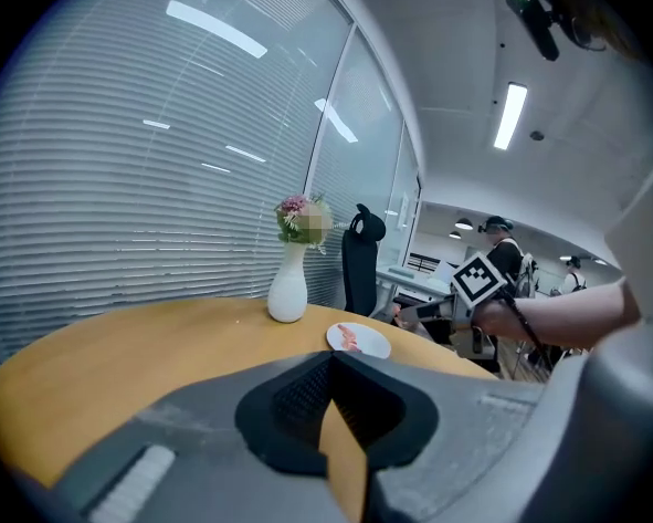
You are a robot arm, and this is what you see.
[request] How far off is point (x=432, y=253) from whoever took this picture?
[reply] roughly 156.8 in
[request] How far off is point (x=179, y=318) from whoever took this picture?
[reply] roughly 11.4 in
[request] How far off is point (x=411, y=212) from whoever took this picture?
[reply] roughly 108.1 in
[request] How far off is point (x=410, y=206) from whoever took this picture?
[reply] roughly 98.9 in
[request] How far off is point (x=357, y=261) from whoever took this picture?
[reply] roughly 31.1 in
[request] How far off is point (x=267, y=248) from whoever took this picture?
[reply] roughly 24.1 in
